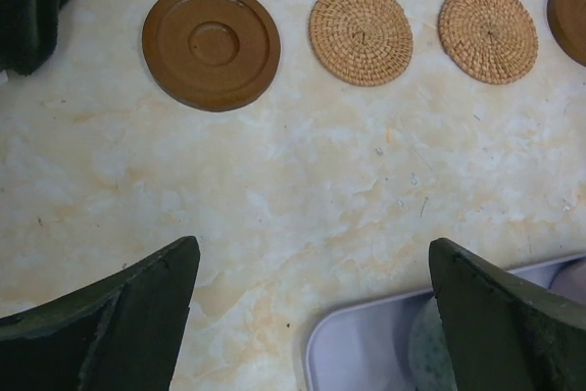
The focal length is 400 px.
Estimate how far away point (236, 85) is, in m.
0.319
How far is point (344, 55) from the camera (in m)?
0.348
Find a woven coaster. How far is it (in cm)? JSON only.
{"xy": [359, 29], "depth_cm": 35.5}
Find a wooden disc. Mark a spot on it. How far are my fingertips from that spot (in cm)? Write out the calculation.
Where the fingertips would meet: pixel (314, 249), depth ≈ 14.9 cm
Wooden disc: pixel (211, 48), depth ≈ 32.5 cm
Ahead = object depth − fingertip depth = 32.5 − 14.9 = 17.6 cm
Right of the fingertips ≈ -8.2 cm
Down from the fingertips ≈ -14.1 cm
Distance = √(ahead² + right² + down²) = √(17.6² + (-8.2)² + (-14.1)²) = 24.0 cm
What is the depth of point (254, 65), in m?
0.325
